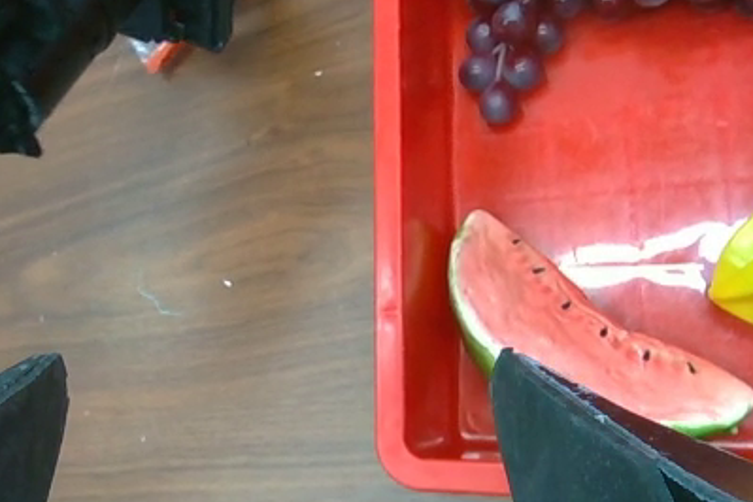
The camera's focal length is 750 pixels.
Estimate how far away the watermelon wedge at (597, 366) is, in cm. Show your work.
True size ≈ 12.9 cm
Endpoints: (449, 267), (703, 437)
Apparent size = √((703 - 449)² + (437 - 267)²) = 306 px
Depth = focal length × true size / apparent size = 750 × 12.9 / 306 = 31.6 cm
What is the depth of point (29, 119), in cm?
34.4
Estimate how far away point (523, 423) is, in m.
0.131
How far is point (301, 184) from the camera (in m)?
0.445
